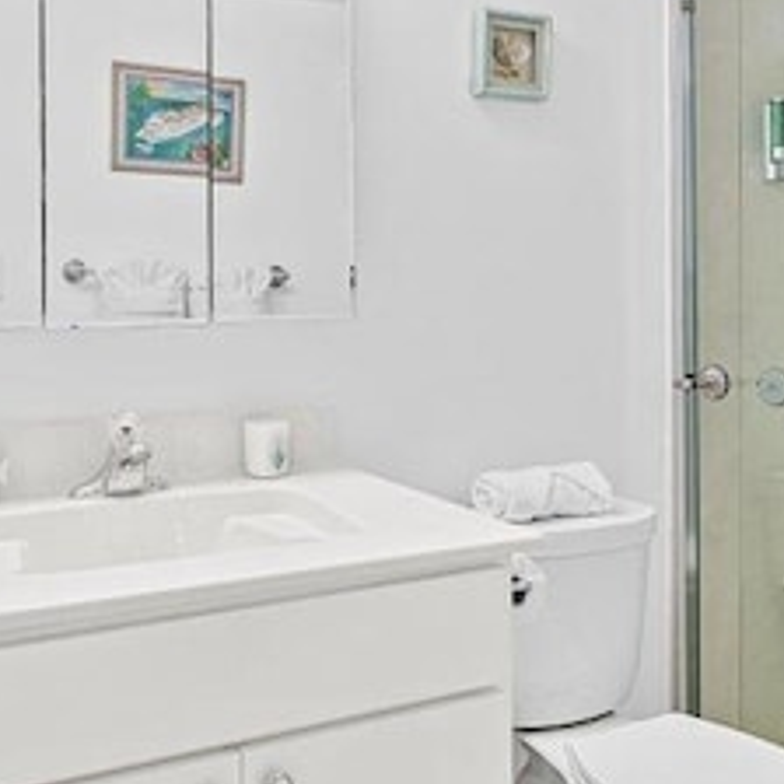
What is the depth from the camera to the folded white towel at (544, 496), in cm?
189.1
